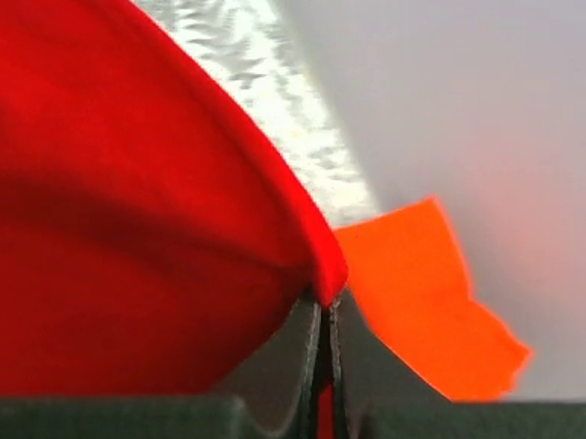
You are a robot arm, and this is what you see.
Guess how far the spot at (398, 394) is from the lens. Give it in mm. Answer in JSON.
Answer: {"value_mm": 80}
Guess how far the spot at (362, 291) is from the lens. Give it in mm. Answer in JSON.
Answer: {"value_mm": 602}
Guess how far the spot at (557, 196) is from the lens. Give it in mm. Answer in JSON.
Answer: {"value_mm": 681}
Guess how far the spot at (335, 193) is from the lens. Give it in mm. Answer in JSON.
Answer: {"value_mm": 790}
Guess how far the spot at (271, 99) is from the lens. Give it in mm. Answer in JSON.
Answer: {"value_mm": 772}
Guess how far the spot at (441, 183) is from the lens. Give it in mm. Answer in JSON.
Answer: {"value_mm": 783}
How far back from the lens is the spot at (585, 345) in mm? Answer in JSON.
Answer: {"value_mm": 719}
